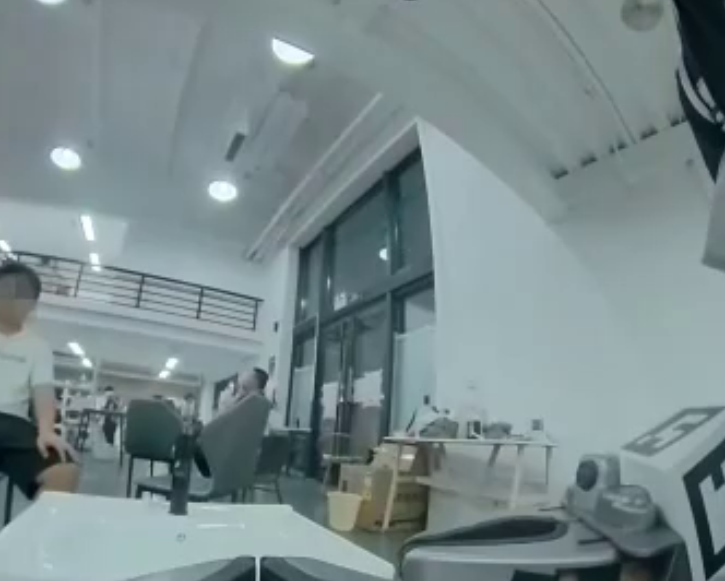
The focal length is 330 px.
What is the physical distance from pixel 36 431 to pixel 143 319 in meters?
5.013

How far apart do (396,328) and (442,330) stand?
40.43 inches

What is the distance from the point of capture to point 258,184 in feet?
19.196

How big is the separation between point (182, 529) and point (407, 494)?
2.322 m

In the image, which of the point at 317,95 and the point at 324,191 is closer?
the point at 317,95

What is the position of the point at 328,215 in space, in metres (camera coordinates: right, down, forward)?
(-0.551, -1.317, 5.963)

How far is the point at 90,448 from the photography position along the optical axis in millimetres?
3234

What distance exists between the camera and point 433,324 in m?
3.851

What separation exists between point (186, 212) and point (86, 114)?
2.551 m

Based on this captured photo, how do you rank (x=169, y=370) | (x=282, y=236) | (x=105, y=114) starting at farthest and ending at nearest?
(x=282, y=236)
(x=169, y=370)
(x=105, y=114)

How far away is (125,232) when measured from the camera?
5.387 metres

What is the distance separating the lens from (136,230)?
5516 mm

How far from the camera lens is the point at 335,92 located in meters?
4.655

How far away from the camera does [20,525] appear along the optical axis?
23.0 centimetres

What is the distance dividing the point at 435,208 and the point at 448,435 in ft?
8.437

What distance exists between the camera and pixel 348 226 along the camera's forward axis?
19.266 feet

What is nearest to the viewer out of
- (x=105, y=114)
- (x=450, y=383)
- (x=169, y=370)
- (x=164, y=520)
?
(x=164, y=520)

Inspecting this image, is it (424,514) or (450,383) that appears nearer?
(424,514)

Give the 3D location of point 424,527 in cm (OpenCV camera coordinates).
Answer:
(62.9, 185.4, 230.6)

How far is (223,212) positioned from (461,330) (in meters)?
5.029

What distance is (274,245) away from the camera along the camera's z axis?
21.751 feet

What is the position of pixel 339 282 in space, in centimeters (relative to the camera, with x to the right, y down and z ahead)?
(-36.4, -13.1, 556.0)
